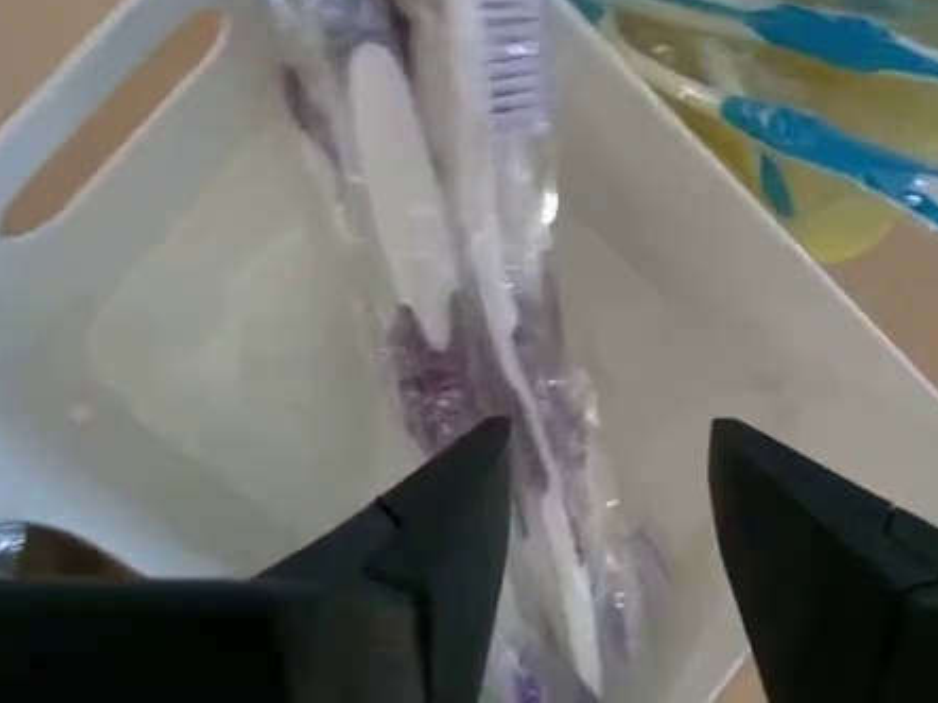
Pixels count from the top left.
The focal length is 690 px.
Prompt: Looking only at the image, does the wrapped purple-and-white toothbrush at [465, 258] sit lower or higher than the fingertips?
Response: Higher

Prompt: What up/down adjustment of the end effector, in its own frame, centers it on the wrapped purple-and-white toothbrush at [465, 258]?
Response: Up by 0.8 in

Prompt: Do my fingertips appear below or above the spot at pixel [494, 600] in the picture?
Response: Above

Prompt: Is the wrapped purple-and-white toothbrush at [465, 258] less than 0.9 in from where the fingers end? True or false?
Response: False

